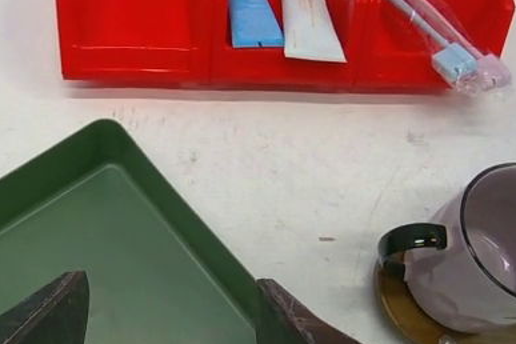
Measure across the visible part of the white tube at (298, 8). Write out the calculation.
True size ≈ 4.0 cm
Endpoints: (282, 14), (325, 0)
Apparent size = √((325 - 282)² + (14 - 0)²) = 45 px
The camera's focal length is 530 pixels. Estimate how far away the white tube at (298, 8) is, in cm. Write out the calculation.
Depth = focal length × true size / apparent size = 530 × 4.0 / 45 = 47.1 cm
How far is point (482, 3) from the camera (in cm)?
44.1
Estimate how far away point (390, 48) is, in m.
0.479
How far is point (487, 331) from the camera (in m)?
0.354
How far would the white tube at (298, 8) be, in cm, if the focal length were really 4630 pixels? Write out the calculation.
Depth = focal length × true size / apparent size = 4630 × 4.0 / 45 = 411.6 cm
